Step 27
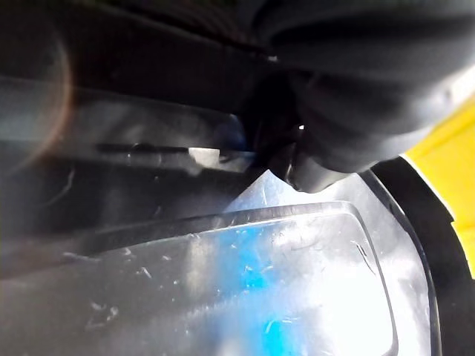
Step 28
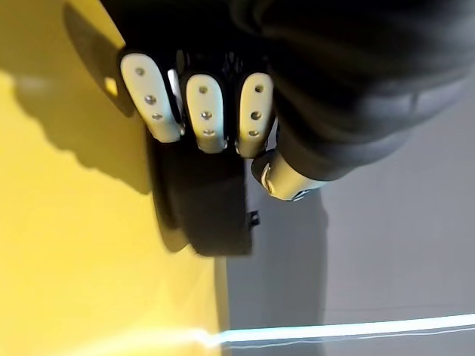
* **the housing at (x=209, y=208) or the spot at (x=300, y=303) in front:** housing at (x=209, y=208)
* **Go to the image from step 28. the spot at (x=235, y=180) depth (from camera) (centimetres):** 12.2
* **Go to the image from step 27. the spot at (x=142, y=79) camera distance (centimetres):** 8.8
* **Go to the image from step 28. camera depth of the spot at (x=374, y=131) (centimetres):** 6.3
